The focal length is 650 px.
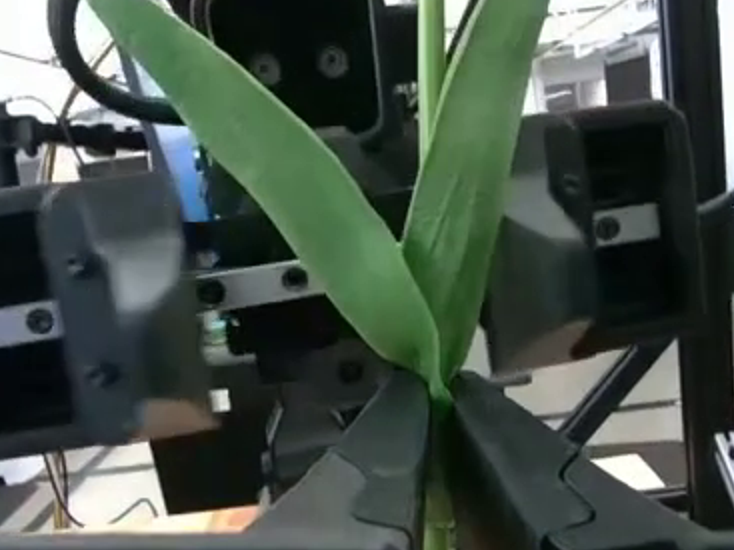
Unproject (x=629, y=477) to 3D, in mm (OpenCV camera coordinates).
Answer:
(278, 214, 677)

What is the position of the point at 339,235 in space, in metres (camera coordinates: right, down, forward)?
(-0.004, -0.006, 0.102)

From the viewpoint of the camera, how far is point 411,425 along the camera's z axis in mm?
82

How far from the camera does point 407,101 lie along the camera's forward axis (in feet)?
0.597

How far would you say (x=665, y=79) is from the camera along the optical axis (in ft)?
1.652

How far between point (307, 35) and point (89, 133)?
38.70 inches

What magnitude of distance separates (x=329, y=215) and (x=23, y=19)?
13.733 feet

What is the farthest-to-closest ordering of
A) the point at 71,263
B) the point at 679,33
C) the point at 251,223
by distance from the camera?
1. the point at 679,33
2. the point at 251,223
3. the point at 71,263

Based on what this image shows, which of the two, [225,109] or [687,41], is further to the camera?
[687,41]

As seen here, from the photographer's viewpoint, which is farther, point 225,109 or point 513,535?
point 225,109

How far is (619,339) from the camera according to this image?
0.527 ft

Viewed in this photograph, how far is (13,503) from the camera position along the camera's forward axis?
107.10 inches

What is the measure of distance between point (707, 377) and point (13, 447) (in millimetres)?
539

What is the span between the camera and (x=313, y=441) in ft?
1.847

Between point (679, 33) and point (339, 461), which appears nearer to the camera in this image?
point (339, 461)

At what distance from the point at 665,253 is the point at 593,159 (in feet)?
0.102

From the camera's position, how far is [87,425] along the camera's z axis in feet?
0.476

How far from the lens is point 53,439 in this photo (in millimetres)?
148

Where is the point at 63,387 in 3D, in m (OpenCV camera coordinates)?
(-0.072, 0.027, 0.153)

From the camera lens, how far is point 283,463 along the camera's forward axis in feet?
1.864

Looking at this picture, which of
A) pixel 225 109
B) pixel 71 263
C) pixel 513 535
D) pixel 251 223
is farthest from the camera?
pixel 251 223

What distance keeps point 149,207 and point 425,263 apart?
0.070 m

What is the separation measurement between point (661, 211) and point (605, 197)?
0.047 ft
